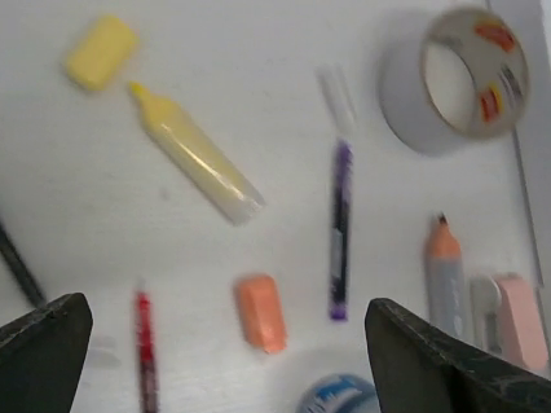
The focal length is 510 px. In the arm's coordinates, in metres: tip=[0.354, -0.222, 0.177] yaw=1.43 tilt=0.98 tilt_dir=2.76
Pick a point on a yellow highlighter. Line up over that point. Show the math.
Yellow highlighter: at (166, 122)
Spot straight below the gripper: (150, 292)
Gap right in the picture ≈ 0.006 m
Gap up in the picture ≈ 0.098 m
Picture right, in the arm's axes = (cos(yaw), sin(yaw)) = (cos(1.43), sin(1.43)) = (0.140, 0.990)
Picture up, in the arm's axes = (-sin(yaw), cos(yaw)) = (-0.990, 0.140)
Move = gap right × picture right + gap up × picture up = 0.006 × (0.140, 0.990) + 0.098 × (-0.990, 0.140) = (-0.096, 0.020) m
Target = tip + move = (0.354, -0.222) + (-0.096, 0.020) = (0.258, -0.202) m
Distance to move = √((-0.096)² + 0.020²) = 0.098 m
Lined up to begin with (within 0.02 m)? 0.098 ≥ 0.02, so no
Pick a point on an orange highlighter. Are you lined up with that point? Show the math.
Orange highlighter: at (444, 262)
Spot straight below the gripper: (150, 292)
Gap right in the picture ≈ 0.195 m
Gap up in the picture ≈ 0.019 m
Picture right, in the arm's axes = (cos(yaw), sin(yaw)) = (cos(1.43), sin(1.43)) = (0.140, 0.990)
Picture up, in the arm's axes = (-sin(yaw), cos(yaw)) = (-0.990, 0.140)
Move = gap right × picture right + gap up × picture up = 0.195 × (0.140, 0.990) + 0.019 × (-0.990, 0.140) = (0.008, 0.196) m
Target = tip + move = (0.354, -0.222) + (0.008, 0.196) = (0.362, -0.026) m
Distance to move = √(0.008² + 0.196²) = 0.196 m
Lined up (within 0.02 m)? 0.196 ≥ 0.02, so no
